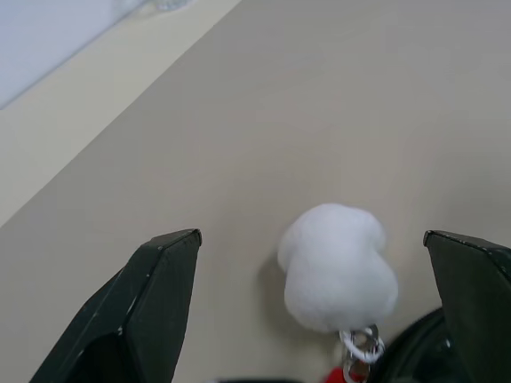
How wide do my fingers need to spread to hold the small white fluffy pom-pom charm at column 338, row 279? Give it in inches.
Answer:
Probably around 1.9 inches.
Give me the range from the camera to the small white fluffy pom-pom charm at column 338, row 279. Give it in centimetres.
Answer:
About 15.7 centimetres.
